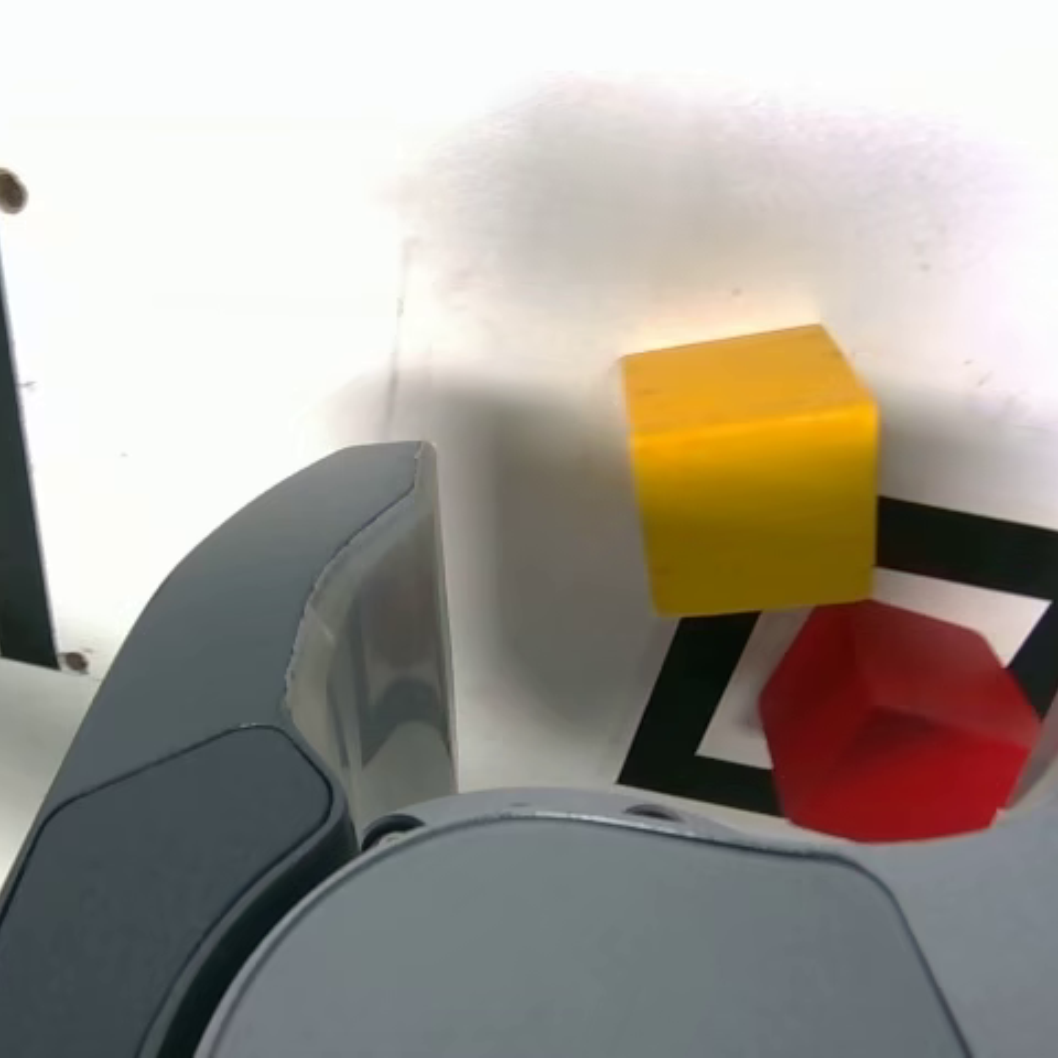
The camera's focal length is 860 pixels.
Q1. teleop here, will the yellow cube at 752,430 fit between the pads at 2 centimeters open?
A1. No.

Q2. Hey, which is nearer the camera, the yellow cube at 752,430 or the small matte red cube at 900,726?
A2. The yellow cube.

